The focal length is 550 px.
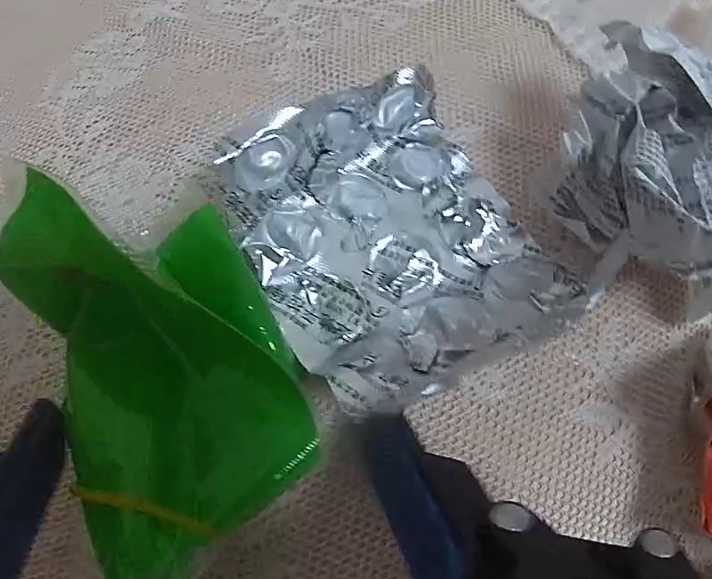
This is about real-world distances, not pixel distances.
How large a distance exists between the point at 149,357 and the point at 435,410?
7.5 centimetres

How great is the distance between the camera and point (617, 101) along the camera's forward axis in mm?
119

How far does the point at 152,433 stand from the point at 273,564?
54 millimetres

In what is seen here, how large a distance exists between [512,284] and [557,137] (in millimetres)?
59

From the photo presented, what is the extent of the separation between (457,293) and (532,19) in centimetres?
12.1

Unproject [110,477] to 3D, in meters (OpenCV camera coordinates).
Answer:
(-0.045, 0.036, 0.091)

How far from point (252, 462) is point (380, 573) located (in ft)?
0.19

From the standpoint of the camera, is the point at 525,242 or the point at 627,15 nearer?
the point at 525,242

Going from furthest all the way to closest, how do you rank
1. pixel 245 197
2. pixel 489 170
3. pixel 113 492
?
pixel 489 170, pixel 245 197, pixel 113 492

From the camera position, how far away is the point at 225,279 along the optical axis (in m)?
0.11

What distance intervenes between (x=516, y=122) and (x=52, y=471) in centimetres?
16.4

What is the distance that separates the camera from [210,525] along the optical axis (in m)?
0.09

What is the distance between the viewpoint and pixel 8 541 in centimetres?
6.8

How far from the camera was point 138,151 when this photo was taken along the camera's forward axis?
0.534ft

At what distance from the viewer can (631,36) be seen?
11.7 cm

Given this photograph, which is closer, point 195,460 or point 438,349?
point 195,460

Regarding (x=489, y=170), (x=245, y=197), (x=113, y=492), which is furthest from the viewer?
(x=489, y=170)

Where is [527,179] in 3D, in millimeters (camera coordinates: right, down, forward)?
(54, -33, 162)

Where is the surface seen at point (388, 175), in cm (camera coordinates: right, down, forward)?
(0.9, -3.0, 14.4)

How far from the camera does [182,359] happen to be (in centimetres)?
9.7

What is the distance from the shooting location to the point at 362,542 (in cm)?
12.6

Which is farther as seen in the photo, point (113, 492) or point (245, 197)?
point (245, 197)

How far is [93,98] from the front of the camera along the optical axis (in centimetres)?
17.0
